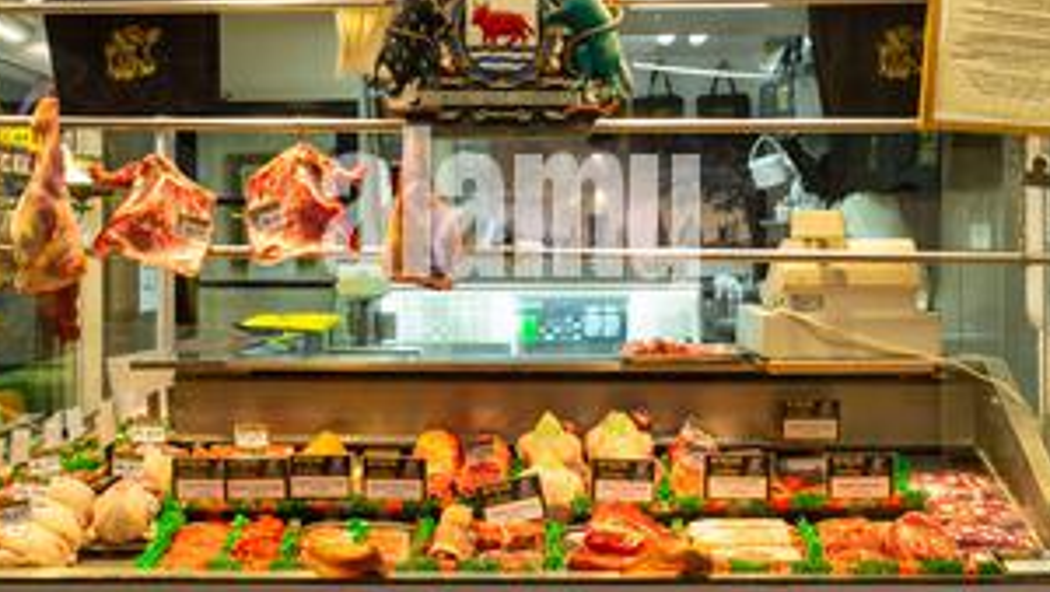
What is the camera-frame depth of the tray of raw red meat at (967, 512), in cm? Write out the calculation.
Opposite edges: (910, 476), (1040, 550)
Actual span across the line of sight ≈ 39.5 cm
Span in the image = sqrt((1040 - 910)^2 + (550 - 476)^2) = 150 px
Focal length ≈ 1410 px
Distance from the camera = focal length * actual span / span in the image = 1410 * 39.5 / 150 = 371.3 cm
